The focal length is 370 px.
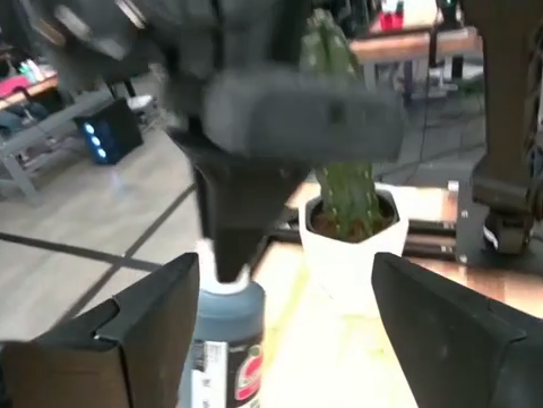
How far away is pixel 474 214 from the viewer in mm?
586

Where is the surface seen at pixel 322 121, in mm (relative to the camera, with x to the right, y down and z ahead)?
(13, -22, 97)

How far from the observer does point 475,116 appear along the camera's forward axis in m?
2.342

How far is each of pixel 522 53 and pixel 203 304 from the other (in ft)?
1.151

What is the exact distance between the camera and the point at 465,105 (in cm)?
246.8

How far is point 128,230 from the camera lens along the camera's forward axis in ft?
8.280

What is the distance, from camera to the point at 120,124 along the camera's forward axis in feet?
11.703

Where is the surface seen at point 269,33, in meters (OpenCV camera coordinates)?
(-0.001, -0.067, 0.145)

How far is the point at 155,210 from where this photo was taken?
2.681m

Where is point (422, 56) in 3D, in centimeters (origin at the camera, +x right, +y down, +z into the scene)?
(63.7, -62.4, 156.8)

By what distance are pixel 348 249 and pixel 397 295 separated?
34.2cm

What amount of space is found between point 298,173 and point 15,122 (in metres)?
3.686

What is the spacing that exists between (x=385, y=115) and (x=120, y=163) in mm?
3792

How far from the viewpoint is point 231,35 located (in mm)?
141

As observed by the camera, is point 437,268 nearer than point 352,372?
No

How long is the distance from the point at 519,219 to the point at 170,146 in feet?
11.495

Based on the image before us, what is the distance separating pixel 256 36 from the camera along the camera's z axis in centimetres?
14.3

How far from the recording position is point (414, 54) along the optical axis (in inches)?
62.12

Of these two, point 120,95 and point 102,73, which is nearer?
point 102,73

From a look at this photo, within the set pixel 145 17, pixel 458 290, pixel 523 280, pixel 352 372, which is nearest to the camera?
pixel 458 290

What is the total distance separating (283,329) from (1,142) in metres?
3.333

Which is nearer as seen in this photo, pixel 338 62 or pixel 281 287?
pixel 338 62

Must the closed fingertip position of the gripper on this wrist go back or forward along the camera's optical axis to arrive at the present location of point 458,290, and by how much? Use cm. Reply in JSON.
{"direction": "back", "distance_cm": 2.9}

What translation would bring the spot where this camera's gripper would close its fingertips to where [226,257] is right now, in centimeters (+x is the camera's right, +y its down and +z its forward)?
(-2.8, 0.6, 6.7)

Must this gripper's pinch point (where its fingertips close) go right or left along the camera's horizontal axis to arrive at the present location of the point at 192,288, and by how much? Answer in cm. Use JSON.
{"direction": "left", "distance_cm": 2.7}

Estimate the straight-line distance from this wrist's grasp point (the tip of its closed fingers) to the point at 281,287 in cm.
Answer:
48.5

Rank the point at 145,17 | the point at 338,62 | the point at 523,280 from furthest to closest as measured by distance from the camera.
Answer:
the point at 523,280
the point at 338,62
the point at 145,17
